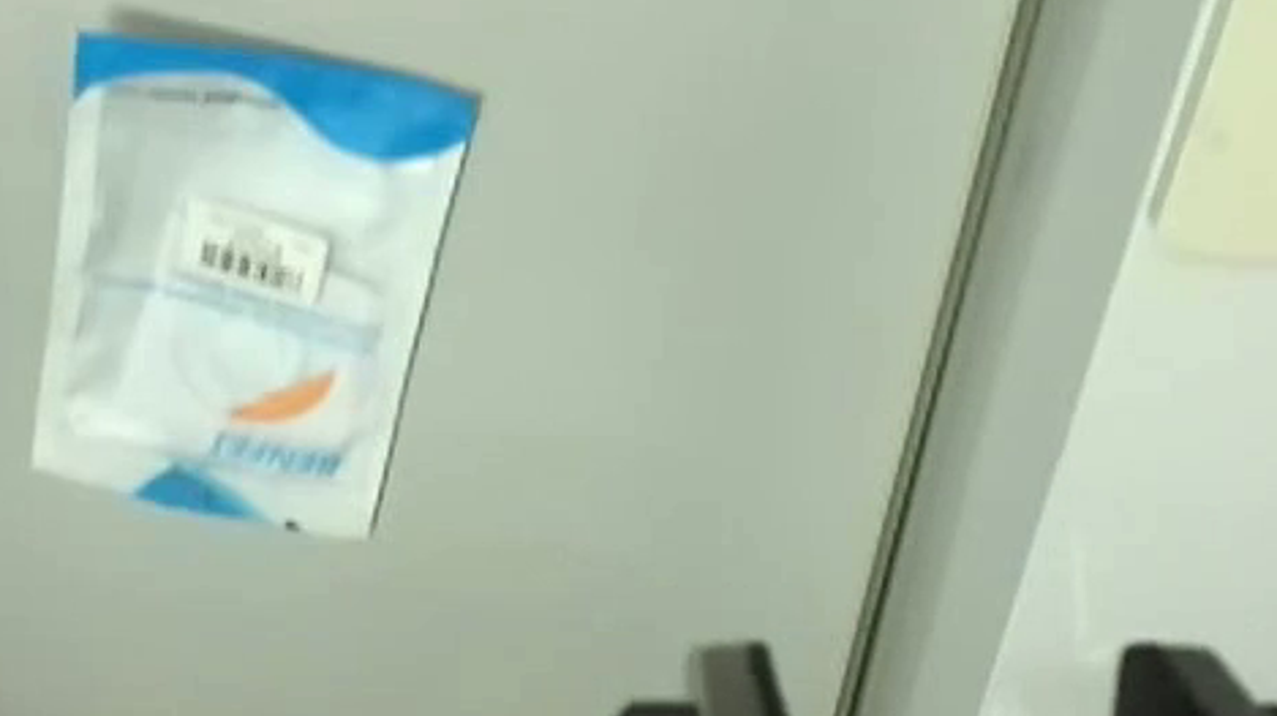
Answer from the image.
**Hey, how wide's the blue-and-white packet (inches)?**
5.5

